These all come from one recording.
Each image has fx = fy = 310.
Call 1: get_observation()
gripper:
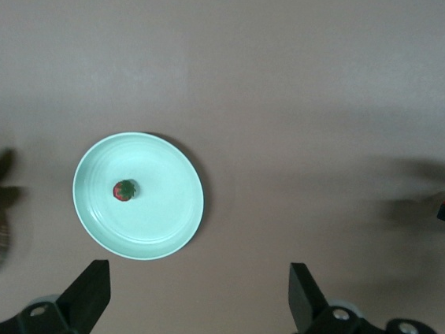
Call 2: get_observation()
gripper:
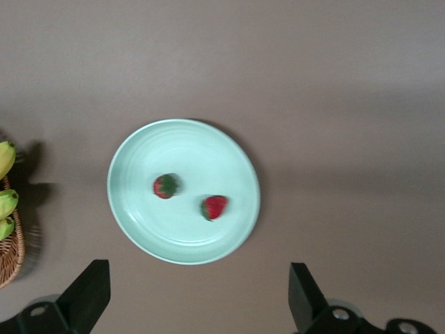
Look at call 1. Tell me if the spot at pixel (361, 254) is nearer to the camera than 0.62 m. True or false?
True.
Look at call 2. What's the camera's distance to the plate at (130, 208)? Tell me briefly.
Somewhere near 0.421 m.
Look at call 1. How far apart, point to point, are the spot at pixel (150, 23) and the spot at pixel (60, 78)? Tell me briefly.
Straight line: 0.157 m.
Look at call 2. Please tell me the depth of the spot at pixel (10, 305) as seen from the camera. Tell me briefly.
0.519 m from the camera.
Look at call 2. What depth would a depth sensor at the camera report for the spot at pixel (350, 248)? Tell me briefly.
Maybe 0.405 m.
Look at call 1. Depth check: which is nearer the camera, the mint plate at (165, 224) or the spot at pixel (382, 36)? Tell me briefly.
The spot at pixel (382, 36).
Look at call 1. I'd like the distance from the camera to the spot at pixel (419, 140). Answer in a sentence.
The spot at pixel (419, 140) sits about 0.427 m away.
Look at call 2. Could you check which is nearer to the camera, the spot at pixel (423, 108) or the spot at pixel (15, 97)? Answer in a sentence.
It looks like the spot at pixel (423, 108) is nearer.
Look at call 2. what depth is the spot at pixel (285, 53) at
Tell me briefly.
Estimated at 0.352 m.
